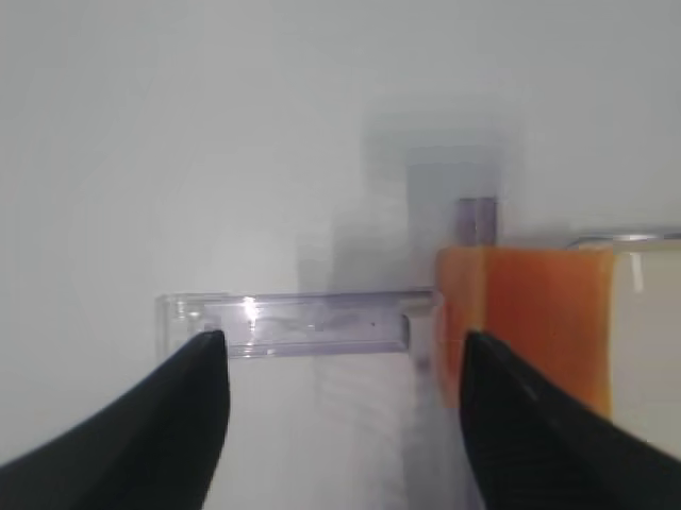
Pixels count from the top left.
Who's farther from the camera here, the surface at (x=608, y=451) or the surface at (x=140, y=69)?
The surface at (x=140, y=69).

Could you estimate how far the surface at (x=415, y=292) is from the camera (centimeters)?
29.1 cm.

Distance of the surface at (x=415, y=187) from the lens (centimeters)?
29.0 cm.

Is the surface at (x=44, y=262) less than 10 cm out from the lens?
No.

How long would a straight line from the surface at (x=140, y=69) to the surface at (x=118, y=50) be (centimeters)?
1.6 cm.

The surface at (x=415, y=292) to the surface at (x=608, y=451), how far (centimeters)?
22.0 cm.

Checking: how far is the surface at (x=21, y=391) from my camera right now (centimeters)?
29.7 cm.

